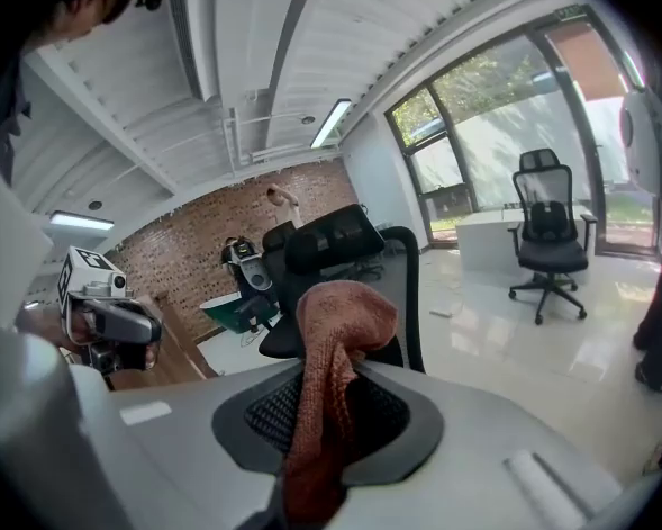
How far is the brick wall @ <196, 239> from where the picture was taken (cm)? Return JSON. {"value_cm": 257}
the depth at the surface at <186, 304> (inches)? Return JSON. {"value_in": 98}
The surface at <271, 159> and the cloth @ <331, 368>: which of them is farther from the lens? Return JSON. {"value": "surface at <271, 159>"}
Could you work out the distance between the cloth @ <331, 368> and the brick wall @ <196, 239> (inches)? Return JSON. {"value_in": 138}
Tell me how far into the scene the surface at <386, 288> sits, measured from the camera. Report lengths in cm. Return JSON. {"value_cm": 50}
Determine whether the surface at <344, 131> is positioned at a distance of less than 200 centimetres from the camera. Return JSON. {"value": false}
